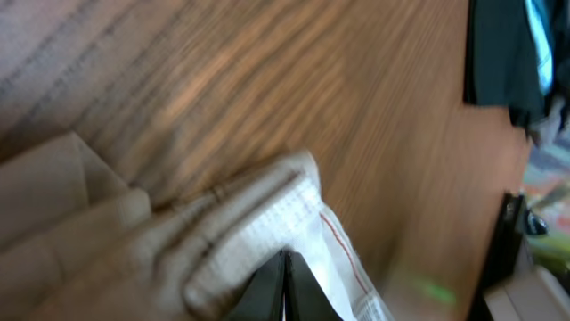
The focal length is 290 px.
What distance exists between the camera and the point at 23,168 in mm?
71

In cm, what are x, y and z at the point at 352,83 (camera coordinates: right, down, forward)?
(3.5, -4.1, 15.3)

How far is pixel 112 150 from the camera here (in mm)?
85

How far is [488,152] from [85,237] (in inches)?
14.14

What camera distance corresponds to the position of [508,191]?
1.244ft

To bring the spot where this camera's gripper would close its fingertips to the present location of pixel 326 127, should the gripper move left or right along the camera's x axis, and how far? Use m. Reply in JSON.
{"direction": "right", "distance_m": 0.021}

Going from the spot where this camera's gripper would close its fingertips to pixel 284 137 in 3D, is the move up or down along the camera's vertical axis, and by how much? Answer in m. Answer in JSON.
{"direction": "up", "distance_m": 0.044}

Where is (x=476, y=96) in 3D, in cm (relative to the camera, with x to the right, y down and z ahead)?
(16.8, -5.7, 25.3)

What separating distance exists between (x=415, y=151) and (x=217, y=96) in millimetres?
154

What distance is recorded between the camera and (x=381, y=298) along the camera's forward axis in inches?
7.42

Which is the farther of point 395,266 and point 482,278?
point 482,278

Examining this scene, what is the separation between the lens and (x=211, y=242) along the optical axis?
10.0 centimetres

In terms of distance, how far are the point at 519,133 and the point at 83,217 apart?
0.488 meters

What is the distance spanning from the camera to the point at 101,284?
0.266 ft

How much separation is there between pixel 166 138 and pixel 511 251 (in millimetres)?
397

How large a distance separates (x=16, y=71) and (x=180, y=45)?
43 millimetres

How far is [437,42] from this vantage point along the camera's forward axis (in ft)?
0.695

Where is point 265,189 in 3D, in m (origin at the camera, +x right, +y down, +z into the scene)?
(-0.008, 0.011, 0.115)

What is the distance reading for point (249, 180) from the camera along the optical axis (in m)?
0.114

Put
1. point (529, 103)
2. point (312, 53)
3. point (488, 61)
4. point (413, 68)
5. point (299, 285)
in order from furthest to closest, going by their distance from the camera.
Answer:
point (529, 103) → point (488, 61) → point (413, 68) → point (312, 53) → point (299, 285)

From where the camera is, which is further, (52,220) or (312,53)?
(312,53)

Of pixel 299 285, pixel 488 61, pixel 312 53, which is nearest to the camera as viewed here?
pixel 299 285

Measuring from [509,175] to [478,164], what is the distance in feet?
0.414

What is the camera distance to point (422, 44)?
19.8 cm

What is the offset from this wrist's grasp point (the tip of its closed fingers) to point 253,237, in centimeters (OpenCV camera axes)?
(-1.1, -0.6, 1.1)

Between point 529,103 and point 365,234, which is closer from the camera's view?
point 365,234

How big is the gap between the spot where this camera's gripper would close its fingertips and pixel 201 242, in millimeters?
28
